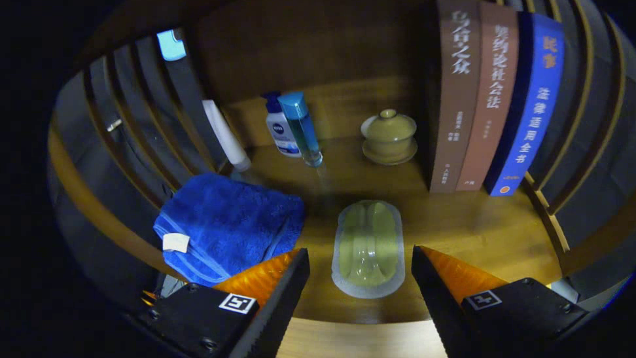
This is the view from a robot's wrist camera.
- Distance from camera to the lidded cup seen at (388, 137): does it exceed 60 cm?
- No
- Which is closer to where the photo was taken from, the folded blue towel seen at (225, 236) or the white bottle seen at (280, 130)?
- The folded blue towel
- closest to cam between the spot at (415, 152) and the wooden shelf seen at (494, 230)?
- The wooden shelf seen at (494, 230)
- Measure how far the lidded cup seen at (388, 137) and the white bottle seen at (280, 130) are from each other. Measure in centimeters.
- About 18.1 cm
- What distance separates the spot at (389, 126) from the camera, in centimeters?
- About 28.0 cm
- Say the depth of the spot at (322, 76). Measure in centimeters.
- About 31.1 cm
